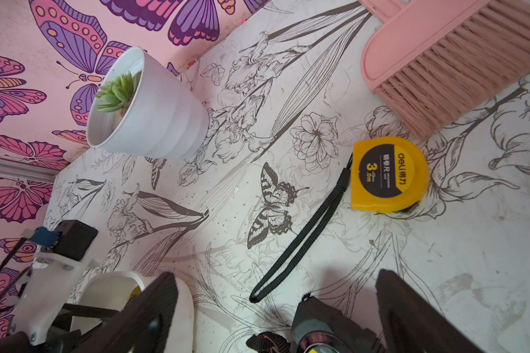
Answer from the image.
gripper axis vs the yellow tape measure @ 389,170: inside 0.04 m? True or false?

false

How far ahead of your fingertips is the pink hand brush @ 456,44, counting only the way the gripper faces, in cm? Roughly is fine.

14

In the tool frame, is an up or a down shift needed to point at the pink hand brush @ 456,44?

up

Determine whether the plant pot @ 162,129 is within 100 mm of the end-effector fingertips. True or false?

false

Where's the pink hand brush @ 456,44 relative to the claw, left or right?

right

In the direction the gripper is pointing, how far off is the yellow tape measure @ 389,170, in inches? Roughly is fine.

3

